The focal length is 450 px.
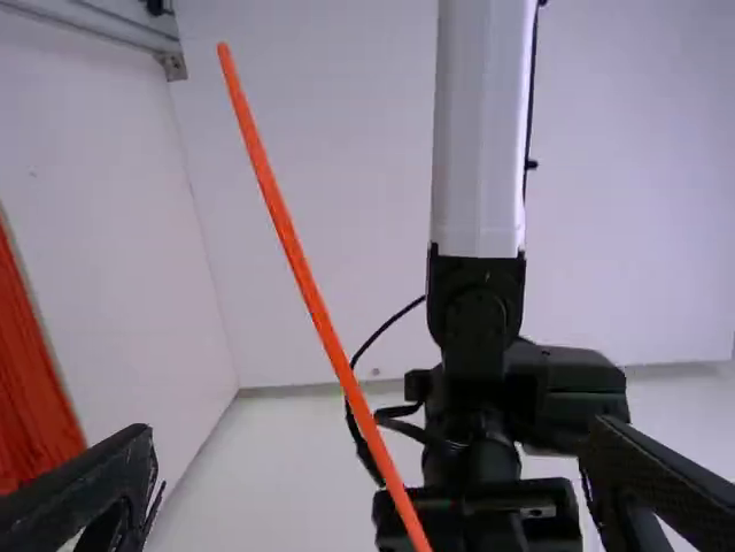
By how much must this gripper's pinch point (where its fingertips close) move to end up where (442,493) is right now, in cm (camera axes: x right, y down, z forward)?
(3.7, 7.4, 13.4)

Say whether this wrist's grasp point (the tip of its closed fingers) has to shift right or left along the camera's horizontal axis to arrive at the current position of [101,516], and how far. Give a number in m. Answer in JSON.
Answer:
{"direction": "left", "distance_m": 0.043}

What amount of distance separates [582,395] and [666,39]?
69.5 cm

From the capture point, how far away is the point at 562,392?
28.7 cm

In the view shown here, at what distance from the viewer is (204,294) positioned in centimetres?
86.1

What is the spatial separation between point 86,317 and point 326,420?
484 millimetres

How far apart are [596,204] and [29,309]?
836 mm

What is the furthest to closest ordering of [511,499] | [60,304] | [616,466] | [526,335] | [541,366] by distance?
[526,335], [60,304], [541,366], [511,499], [616,466]

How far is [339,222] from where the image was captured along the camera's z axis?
840 millimetres

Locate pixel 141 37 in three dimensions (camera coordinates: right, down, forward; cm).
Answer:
(-33.4, -35.8, 65.5)

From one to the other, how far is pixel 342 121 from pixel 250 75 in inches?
6.86

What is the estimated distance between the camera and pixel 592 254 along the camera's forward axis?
81.5cm

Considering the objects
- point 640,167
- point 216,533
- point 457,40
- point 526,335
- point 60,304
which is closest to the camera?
point 457,40

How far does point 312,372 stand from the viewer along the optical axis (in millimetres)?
954

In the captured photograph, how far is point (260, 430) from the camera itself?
2.858 feet

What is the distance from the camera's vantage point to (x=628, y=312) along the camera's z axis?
84.4 centimetres

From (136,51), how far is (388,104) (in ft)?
1.328

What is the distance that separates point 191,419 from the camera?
2.541 ft

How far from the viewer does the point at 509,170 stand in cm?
25.7

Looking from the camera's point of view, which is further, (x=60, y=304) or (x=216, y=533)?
(x=216, y=533)

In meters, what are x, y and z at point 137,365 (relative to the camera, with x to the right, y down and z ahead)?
(-0.332, 0.120, 0.641)

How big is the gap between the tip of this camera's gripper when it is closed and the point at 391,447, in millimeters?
742

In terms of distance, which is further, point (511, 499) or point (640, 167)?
point (640, 167)

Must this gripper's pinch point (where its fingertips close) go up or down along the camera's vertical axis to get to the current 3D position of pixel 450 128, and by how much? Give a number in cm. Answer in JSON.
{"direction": "up", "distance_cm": 12.2}

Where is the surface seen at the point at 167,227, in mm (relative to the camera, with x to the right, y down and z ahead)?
(-336, -90, 746)

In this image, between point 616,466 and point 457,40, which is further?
point 457,40

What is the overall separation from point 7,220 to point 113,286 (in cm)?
16.9
